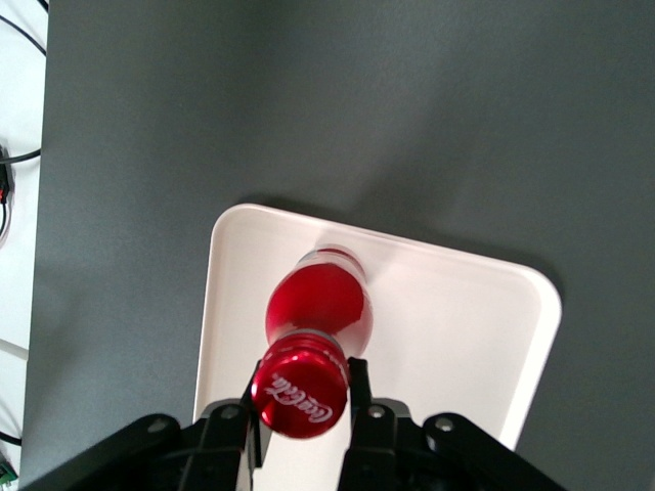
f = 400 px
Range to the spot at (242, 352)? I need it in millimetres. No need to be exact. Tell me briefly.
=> In this image, the depth of the spot at (242, 352) is roughly 348 millimeters.
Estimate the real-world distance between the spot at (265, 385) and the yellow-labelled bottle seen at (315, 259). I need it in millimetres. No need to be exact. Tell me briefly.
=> I don't see any yellow-labelled bottle in this image.
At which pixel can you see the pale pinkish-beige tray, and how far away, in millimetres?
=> (450, 338), 302 millimeters
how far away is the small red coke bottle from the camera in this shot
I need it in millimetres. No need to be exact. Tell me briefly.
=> In camera coordinates, the small red coke bottle has a depth of 166 millimeters.
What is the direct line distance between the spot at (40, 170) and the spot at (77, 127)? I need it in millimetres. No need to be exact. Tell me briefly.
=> distance from the spot at (40, 170) to the spot at (77, 127) is roughly 61 millimeters
